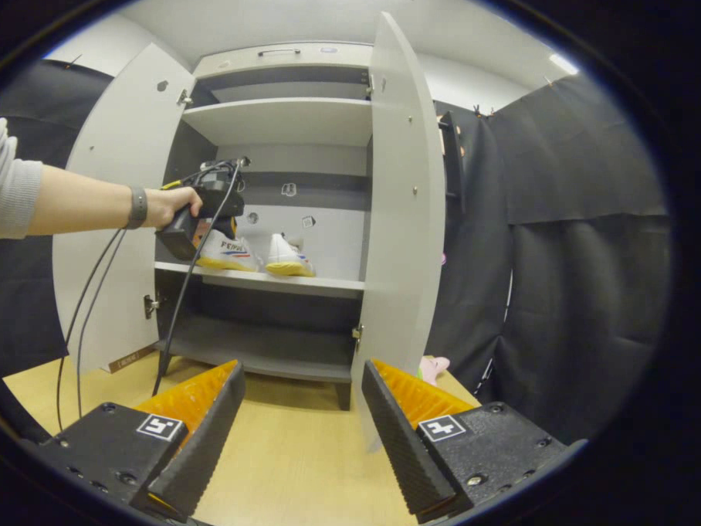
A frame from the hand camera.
Question: Tell me how far it is between the shoe cabinet at (284, 124) and the point at (386, 207). No need to be exact. Tell me briefly.
Answer: roughly 0.45 meters

Question: Quick one: depth of the shoe cabinet at (284, 124)? No need to be exact. Tell me briefly.
Answer: It's roughly 0.56 meters from the lens.

Question: How far back from the lens is the point at (386, 207)? No need to be exact. Tell me briefly.
Answer: The point at (386, 207) sits about 0.36 meters away.

Question: Of the two, the point at (485, 350) and the point at (420, 275), which one is farther back? Tell me briefly.
Answer: It would be the point at (485, 350).

Question: Of the point at (373, 308) and the point at (277, 187), which lies nearer to the camera? Tell me briefly.
Answer: The point at (373, 308), it seems.

Question: Which has the larger depth value, the point at (454, 289) or the point at (191, 418)? Tell me briefly.
Answer: The point at (454, 289).

